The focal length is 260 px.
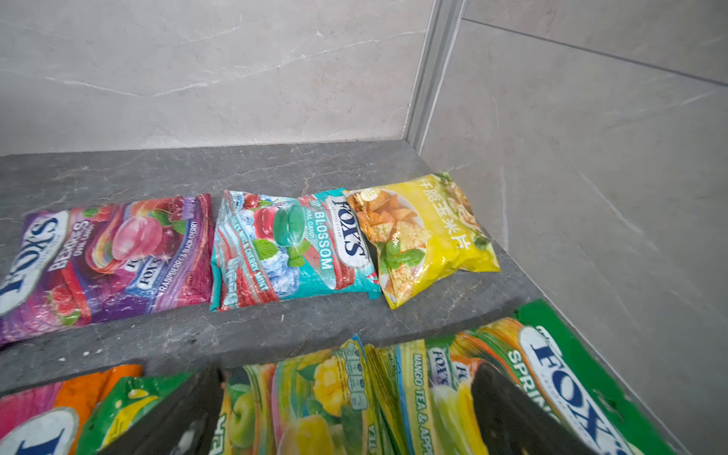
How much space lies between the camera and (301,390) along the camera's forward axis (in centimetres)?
14.6

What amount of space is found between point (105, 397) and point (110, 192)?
242 millimetres

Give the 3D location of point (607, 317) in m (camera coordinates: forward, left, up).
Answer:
(0.262, -0.267, -0.086)

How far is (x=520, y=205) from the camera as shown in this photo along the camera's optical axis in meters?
0.339

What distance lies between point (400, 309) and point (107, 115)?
0.468 meters

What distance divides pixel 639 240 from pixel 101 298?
17.80 inches

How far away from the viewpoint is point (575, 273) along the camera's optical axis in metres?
0.285

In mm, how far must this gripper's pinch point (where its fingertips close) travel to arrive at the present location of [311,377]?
69

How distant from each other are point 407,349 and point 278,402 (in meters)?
0.091

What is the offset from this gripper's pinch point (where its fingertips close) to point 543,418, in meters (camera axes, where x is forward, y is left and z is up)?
(-0.031, -0.049, 0.006)

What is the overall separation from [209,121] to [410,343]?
0.421 metres

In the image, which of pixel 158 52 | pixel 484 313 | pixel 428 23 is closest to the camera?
pixel 484 313

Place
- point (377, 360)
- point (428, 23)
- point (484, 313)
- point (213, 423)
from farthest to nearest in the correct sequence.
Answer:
1. point (428, 23)
2. point (484, 313)
3. point (377, 360)
4. point (213, 423)

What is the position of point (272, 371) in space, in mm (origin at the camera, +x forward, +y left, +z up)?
(156, 47, -83)

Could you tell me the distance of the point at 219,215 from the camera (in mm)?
261

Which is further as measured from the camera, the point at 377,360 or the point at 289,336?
the point at 289,336

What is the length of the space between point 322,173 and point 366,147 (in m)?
0.114

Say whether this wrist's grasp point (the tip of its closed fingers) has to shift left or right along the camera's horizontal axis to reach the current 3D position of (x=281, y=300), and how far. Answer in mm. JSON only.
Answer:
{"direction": "left", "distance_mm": 57}

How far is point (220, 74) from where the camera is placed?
14.72 inches

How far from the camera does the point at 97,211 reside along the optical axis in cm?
23.2

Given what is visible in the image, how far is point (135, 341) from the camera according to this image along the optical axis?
0.191m

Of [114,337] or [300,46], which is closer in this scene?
[114,337]

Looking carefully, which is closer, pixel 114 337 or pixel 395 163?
pixel 114 337

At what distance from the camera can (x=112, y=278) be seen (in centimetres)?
19.2

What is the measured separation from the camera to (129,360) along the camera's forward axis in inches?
7.17

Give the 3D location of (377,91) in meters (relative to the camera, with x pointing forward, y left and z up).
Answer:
(0.455, -0.051, 0.229)

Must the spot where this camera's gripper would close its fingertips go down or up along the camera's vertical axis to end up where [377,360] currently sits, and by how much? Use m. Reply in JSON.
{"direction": "down", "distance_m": 0.037}
